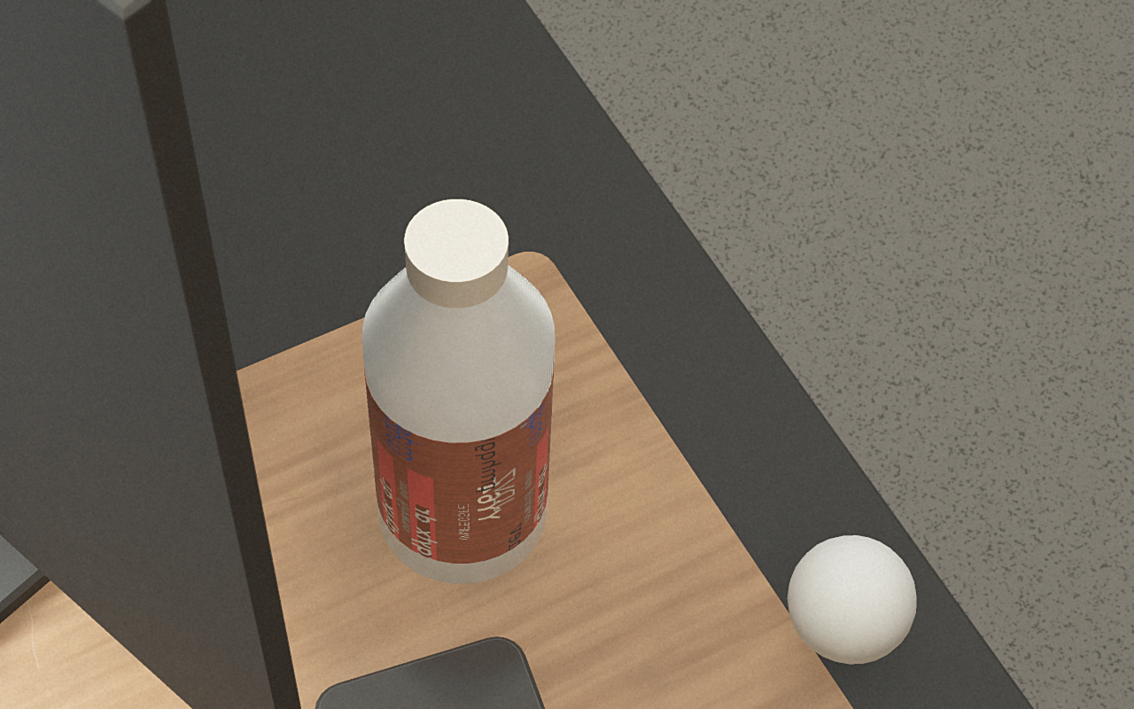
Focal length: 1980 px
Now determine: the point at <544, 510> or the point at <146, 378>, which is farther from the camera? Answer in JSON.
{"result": "point at <544, 510>"}
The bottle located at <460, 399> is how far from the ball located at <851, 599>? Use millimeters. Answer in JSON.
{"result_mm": 149}
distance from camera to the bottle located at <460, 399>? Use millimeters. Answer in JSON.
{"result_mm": 593}
